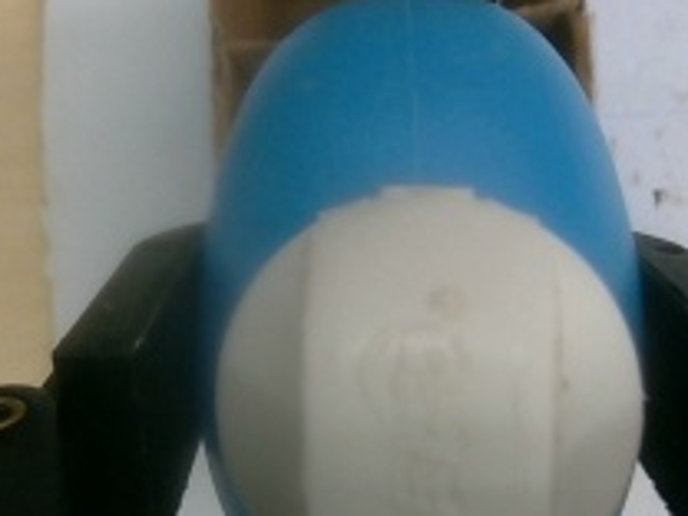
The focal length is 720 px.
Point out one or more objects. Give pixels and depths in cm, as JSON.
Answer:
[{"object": "blue bottle", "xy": [411, 170], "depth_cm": 7.3}]

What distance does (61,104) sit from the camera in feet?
1.230

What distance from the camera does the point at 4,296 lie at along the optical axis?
0.389 meters

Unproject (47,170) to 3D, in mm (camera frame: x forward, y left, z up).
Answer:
(376, 156, 46)

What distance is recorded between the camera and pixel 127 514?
76 mm

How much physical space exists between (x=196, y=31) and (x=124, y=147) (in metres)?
0.071

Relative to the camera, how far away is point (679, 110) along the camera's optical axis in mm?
345

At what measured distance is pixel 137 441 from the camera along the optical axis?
0.073m

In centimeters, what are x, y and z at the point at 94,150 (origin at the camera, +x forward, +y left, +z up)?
(37.3, 13.0, 5.6)

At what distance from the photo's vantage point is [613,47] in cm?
34.7

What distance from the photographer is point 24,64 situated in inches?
15.17

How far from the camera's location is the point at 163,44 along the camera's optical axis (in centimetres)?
36.9
